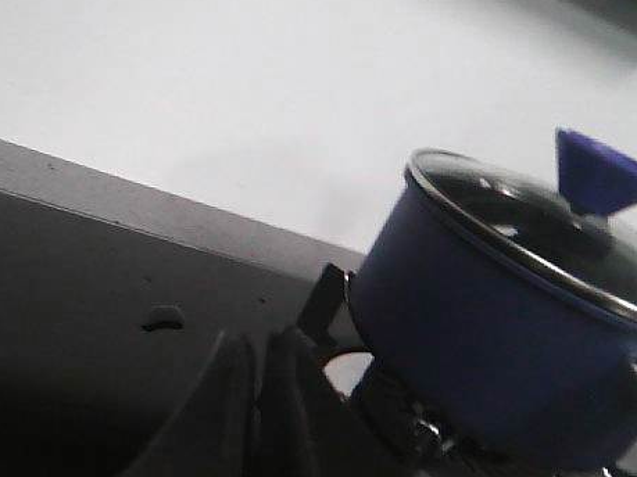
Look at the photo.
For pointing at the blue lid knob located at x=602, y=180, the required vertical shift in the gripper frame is down.
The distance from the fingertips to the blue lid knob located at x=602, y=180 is 0.260 m.
